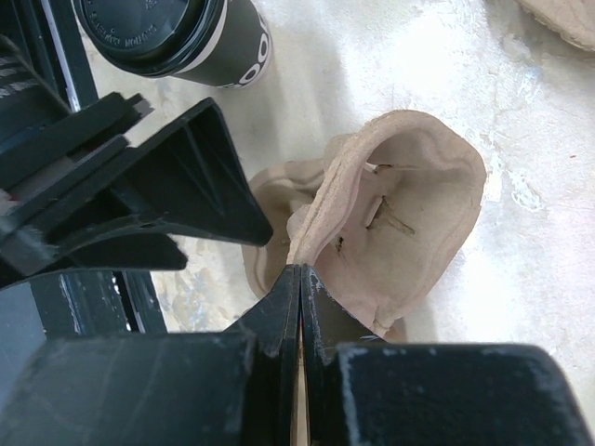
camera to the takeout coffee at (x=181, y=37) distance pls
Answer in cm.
18 centimeters
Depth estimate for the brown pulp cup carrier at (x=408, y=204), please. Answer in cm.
19 centimeters
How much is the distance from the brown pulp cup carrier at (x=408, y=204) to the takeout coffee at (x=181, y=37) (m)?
0.14 meters
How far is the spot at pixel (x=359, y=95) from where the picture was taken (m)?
0.27 meters
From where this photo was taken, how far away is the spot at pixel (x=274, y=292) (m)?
0.11 meters
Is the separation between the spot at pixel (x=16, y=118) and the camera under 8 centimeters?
no
